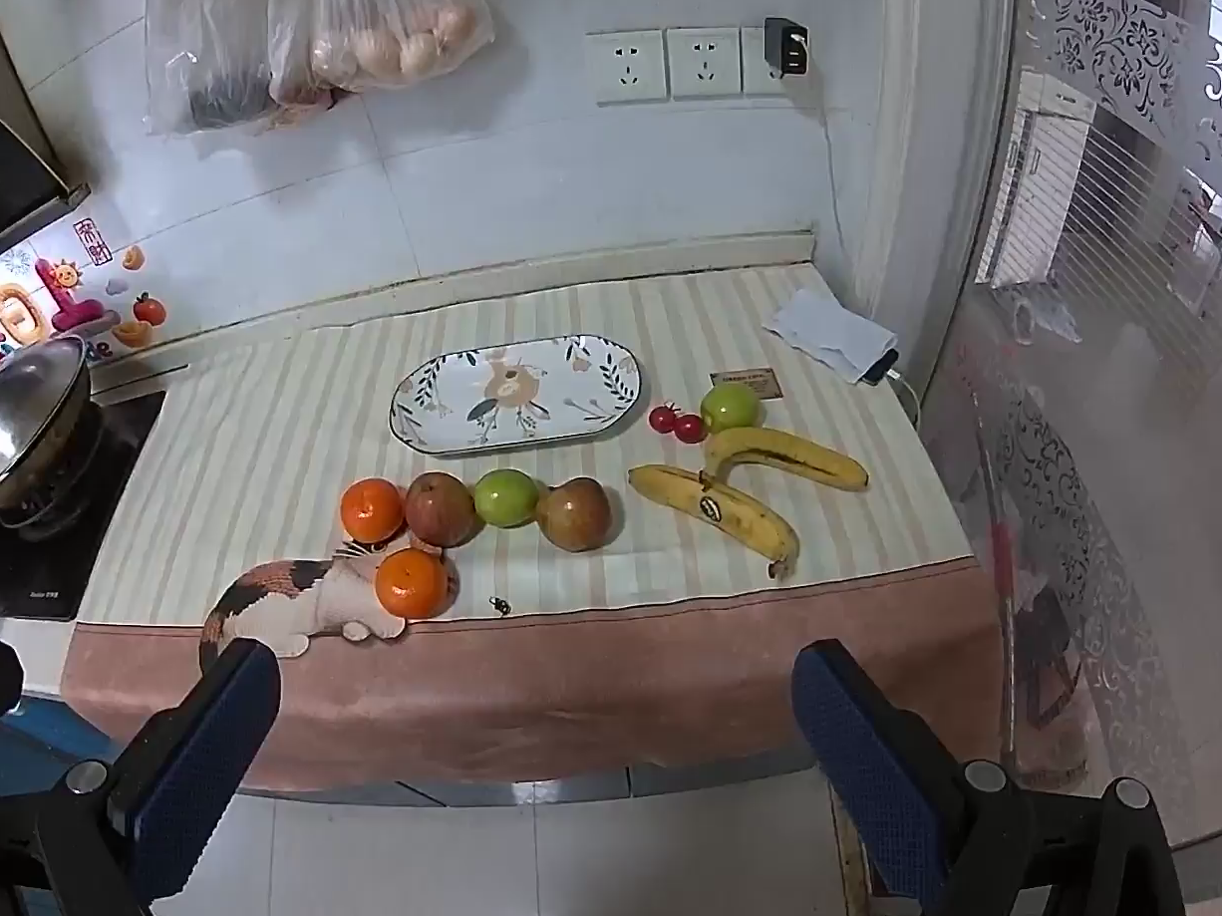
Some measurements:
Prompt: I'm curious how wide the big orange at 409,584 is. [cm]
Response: Around 6.4 cm, I'd say.

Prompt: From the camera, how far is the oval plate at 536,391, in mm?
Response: Its depth is about 691 mm.

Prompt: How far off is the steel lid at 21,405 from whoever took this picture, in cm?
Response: Its depth is about 61.4 cm.

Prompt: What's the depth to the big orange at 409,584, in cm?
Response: Somewhere near 51.8 cm.

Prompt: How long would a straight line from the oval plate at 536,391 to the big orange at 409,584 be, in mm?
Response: About 277 mm apart.

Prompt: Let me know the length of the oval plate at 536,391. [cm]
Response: 28.0 cm, roughly.

